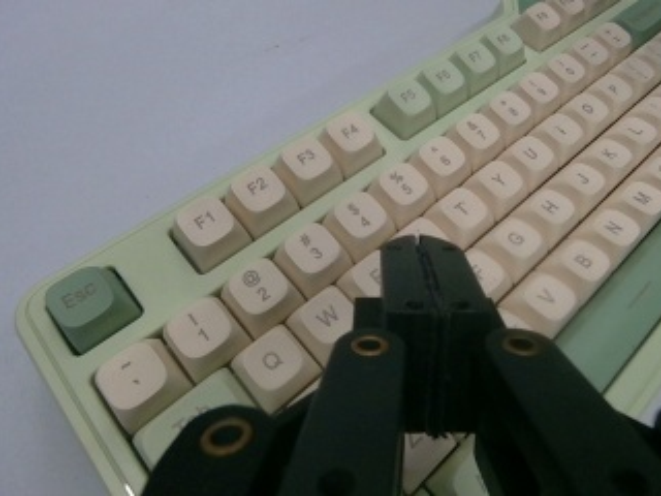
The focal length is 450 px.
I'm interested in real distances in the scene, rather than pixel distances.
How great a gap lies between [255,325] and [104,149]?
0.433 ft

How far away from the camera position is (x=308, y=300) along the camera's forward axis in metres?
0.132

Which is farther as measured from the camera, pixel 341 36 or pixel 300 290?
pixel 341 36

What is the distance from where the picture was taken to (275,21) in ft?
0.847

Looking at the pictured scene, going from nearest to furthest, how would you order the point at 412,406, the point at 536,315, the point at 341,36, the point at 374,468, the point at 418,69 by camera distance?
1. the point at 374,468
2. the point at 412,406
3. the point at 536,315
4. the point at 418,69
5. the point at 341,36

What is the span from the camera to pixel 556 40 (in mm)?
192

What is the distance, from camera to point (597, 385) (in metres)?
0.115

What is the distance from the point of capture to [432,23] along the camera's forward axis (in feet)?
0.835

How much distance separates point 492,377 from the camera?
0.205ft

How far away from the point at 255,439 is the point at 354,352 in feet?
0.061

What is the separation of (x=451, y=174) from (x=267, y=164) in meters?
0.062

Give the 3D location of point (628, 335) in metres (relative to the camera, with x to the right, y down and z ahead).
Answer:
(0.085, 0.025, 0.121)

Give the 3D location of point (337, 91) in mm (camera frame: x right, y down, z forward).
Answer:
(4, -78, 223)

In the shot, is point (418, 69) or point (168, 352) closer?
point (168, 352)

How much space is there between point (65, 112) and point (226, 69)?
0.078 m

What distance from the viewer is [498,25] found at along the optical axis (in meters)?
0.185

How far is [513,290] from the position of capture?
0.431 ft

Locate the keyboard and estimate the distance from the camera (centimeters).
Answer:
[511, 197], 14.6 centimeters
